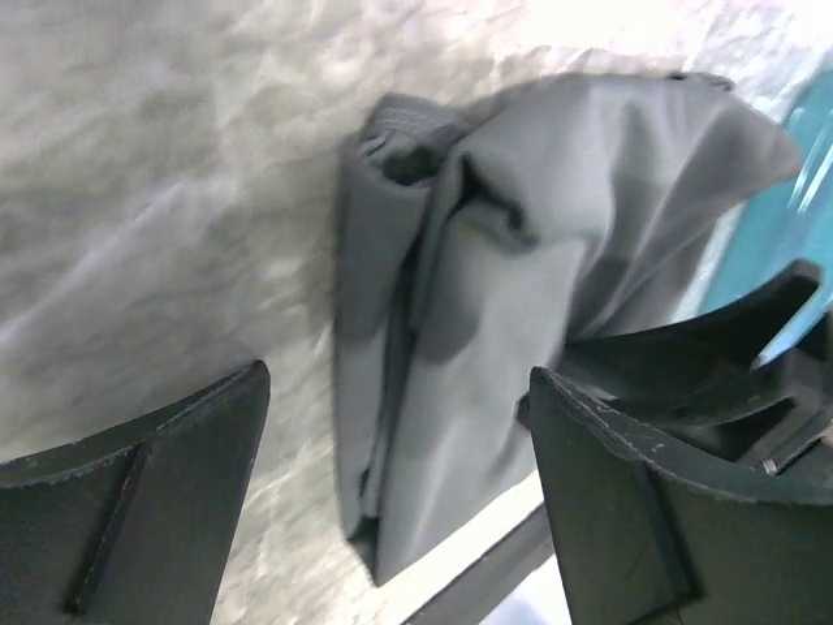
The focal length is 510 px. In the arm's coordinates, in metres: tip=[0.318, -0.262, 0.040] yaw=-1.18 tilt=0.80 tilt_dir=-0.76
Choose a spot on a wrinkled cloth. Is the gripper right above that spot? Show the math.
Wrinkled cloth: pixel (449, 228)
Going straight down, the gripper lands at: (356, 348)
Error right in the image: about 0.023 m
Error up in the image: about 0.038 m
Image right, in the arm's axes = (cos(yaw), sin(yaw)) = (cos(-1.18), sin(-1.18)) = (0.381, -0.925)
Image up, in the arm's axes = (-sin(yaw), cos(yaw)) = (0.925, 0.381)
Move = error right * image right + error up * image up = 0.023 * (0.381, -0.925) + 0.038 * (0.925, 0.381) = (0.044, -0.007) m
Target = tip + move = (0.318, -0.262) + (0.044, -0.007) = (0.362, -0.269) m
Distance to move = sqrt(0.044^2 + (-0.007)^2) = 0.045 m
Lined up (within 0.02 m)? 0.045 >= 0.02, so no
